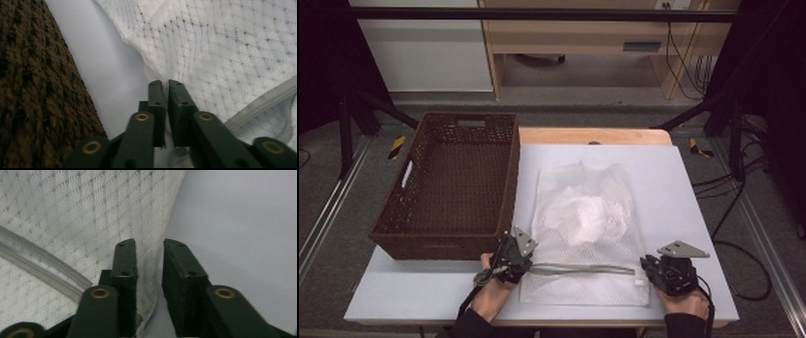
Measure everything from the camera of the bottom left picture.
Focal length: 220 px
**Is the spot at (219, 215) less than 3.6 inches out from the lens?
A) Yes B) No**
B)

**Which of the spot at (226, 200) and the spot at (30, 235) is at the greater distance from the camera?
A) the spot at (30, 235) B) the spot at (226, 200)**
B)

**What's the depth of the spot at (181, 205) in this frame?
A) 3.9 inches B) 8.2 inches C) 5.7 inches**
C)

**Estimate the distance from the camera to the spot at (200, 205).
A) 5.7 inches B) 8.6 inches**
A)

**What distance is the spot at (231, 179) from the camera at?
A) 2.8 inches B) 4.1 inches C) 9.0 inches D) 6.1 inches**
D)

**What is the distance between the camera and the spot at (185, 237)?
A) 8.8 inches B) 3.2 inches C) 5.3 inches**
C)

